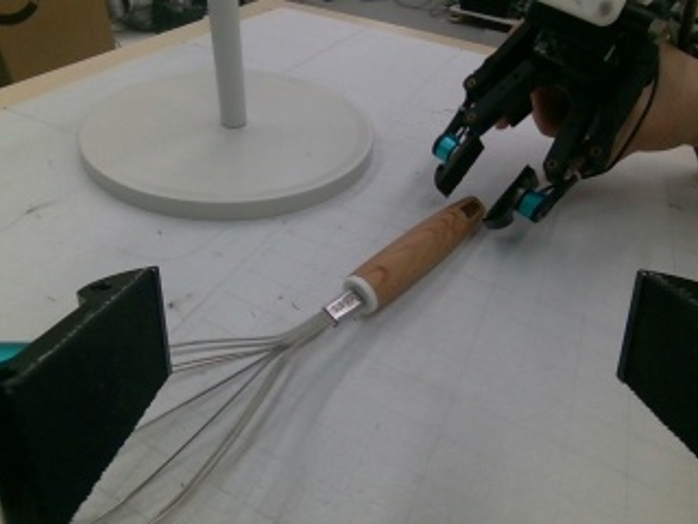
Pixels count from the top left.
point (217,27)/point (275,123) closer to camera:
Point (217,27)
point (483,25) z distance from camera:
2904 mm
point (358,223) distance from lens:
293 mm
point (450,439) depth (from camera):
190 mm
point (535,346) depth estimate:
233 mm
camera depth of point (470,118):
291 mm
